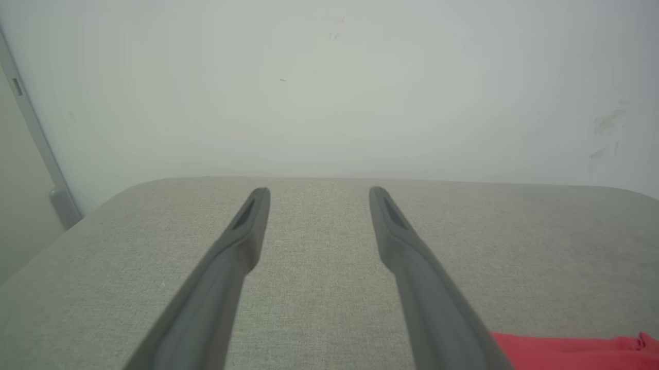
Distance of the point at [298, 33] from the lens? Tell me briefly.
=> Somewhere near 0.521 meters.
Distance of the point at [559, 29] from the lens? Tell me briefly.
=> Somewhere near 0.526 meters.
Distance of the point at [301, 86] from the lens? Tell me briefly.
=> Somewhere near 0.568 meters.
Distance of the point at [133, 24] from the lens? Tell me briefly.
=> Somewhere near 0.505 meters.
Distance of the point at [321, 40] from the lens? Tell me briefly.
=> Somewhere near 0.527 meters.
